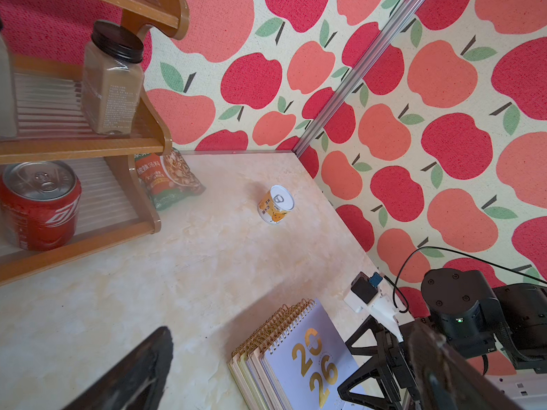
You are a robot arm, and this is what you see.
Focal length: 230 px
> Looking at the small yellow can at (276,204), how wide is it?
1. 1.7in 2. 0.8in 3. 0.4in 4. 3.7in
4
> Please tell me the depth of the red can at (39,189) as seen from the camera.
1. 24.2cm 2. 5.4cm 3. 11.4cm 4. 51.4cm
1
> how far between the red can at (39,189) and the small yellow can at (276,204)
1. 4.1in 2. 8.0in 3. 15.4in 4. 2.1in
3
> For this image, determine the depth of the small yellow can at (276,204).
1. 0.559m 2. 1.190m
1
